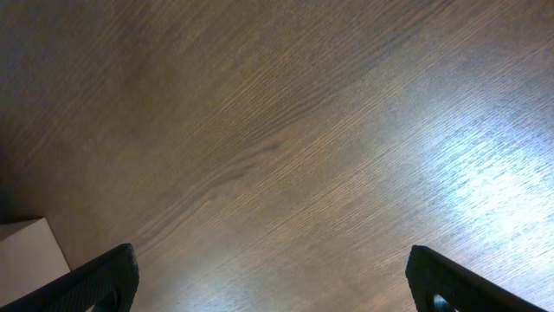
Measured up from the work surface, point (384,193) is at 0.0cm.
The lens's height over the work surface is 28.4cm.
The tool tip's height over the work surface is 20.4cm.
